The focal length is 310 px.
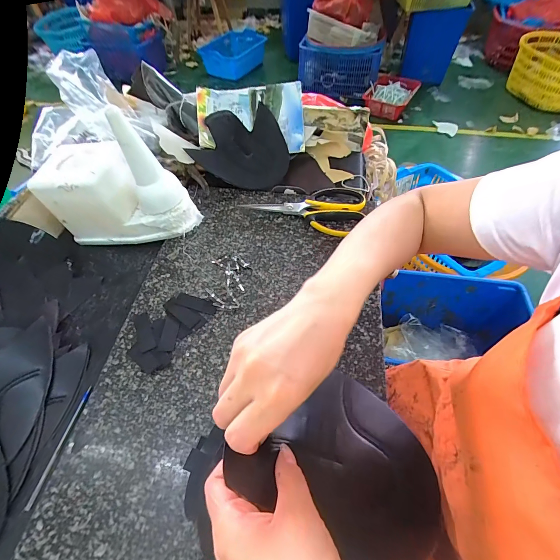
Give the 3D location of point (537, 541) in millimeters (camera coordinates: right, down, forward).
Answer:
(137, 139, 164)

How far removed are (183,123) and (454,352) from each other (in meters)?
0.960

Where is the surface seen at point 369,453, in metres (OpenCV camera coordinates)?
(0.079, 0.154, 0.272)

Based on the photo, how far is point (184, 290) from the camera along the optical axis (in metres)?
0.448

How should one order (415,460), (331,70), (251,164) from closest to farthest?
(415,460)
(251,164)
(331,70)

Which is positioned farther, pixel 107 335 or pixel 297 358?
pixel 107 335

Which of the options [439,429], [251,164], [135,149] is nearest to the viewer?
[439,429]

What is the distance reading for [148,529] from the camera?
29.6 centimetres

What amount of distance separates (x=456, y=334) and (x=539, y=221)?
0.850m

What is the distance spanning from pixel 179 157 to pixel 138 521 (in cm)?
52.7

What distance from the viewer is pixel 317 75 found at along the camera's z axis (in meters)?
2.478

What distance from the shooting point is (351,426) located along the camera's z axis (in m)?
0.287

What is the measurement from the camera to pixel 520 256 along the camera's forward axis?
0.272m

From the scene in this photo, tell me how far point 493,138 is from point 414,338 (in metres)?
2.148

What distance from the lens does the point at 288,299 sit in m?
0.435

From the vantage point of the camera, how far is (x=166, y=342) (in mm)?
401

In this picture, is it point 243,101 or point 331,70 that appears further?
point 331,70

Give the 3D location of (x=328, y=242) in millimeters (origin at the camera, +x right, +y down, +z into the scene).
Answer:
(77, -60, 494)

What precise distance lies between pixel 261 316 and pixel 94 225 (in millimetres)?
306

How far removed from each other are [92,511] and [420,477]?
1.029 ft

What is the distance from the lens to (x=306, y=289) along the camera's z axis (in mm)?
257

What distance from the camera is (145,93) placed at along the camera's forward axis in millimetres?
581

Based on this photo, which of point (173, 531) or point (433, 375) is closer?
point (173, 531)
